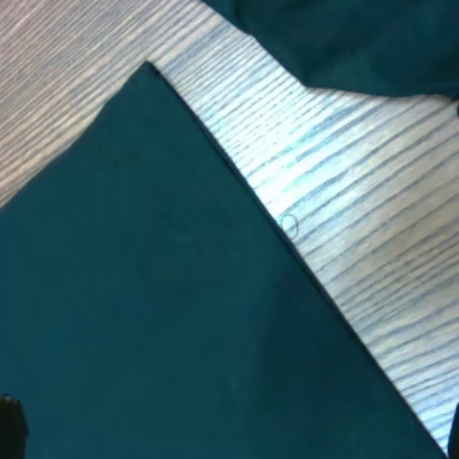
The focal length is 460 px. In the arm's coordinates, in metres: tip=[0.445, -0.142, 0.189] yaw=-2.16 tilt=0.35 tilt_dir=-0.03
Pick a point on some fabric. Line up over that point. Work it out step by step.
Fabric: at (126, 305)
Where the gripper would land: (298, 269)
Offset right in the image: about -0.114 m
Offset up in the image: about -0.031 m
Image right, in the arm's axes = (cos(yaw), sin(yaw)) = (cos(-2.16), sin(-2.16)) = (-0.556, -0.831)
Image up, in the arm's axes = (-sin(yaw), cos(yaw)) = (0.831, -0.556)
Move = offset right * image right + offset up * image up = -0.114 * (-0.556, -0.831) + (-0.031) * (0.831, -0.556) = (0.038, 0.112) m
Goal = tip + move = (0.445, -0.142) + (0.038, 0.112) = (0.483, -0.030) m
Distance to move = sqrt(0.038^2 + 0.112^2) = 0.118 m
Lined up already (within 0.02 m)? 0.118 >= 0.02, so no
